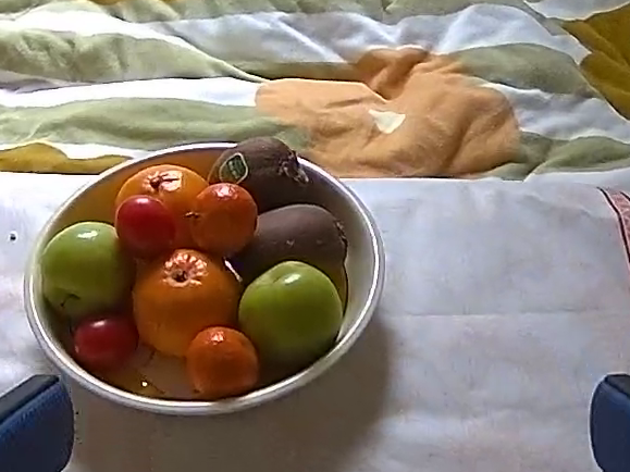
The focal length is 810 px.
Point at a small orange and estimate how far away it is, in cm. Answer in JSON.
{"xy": [222, 361], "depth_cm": 37.9}
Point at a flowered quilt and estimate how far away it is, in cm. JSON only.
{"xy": [97, 35], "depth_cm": 97.4}
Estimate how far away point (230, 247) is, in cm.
42.6
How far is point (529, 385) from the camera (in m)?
0.417
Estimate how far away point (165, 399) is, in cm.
40.5
